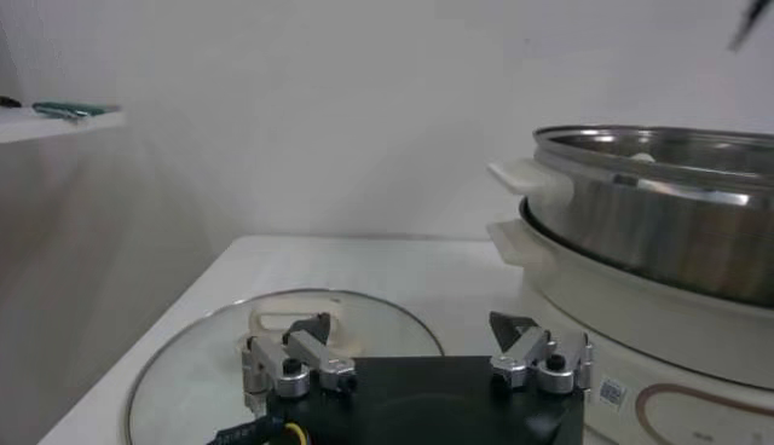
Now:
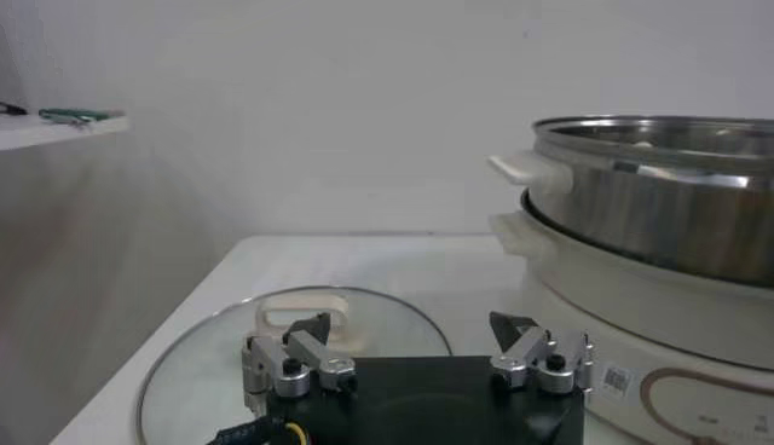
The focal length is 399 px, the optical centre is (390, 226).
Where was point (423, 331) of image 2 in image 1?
[418, 338]
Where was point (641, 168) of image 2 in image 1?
[642, 182]
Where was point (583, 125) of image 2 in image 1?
[584, 134]
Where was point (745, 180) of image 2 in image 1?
[745, 198]
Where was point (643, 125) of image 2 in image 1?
[644, 135]
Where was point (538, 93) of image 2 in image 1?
[539, 101]
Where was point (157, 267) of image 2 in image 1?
[151, 265]
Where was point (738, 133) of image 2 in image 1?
[739, 147]
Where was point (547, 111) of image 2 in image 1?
[546, 119]
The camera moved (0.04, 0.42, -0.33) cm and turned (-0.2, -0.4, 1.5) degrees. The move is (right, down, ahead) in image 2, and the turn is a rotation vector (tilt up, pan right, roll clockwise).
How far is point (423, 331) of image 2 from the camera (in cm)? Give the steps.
In image 1: (418, 338)
Lens distortion: small
Corrected for the turn = (418, 338) rotated by (0.2, 0.4, -1.5) degrees = (424, 336)
Shift in y = 336 − 331 = 5 px, too small to triangulate
Depth ≈ 43.4 cm
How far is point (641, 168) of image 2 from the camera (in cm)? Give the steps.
In image 1: (642, 182)
Lens distortion: small
Corrected for the turn = (642, 182) rotated by (0.2, 0.4, -1.5) degrees = (645, 174)
Shift in y = 174 − 168 = 6 px, too small to triangulate
Depth ≈ 24.3 cm
